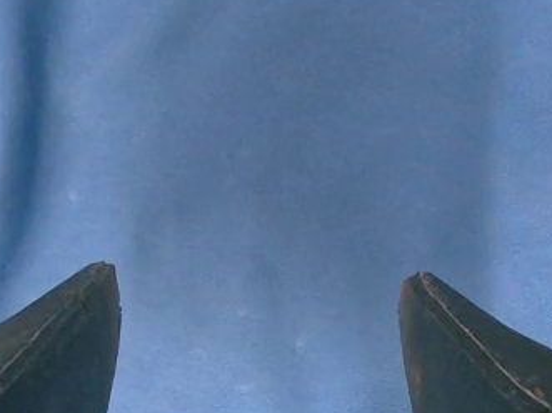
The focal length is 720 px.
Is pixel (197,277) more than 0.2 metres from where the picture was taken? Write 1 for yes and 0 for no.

0

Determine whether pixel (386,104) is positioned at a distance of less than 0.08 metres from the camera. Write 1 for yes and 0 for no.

0

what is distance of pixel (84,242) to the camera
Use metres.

0.171 metres

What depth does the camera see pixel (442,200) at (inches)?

6.1 inches

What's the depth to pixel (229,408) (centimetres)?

17.8 centimetres

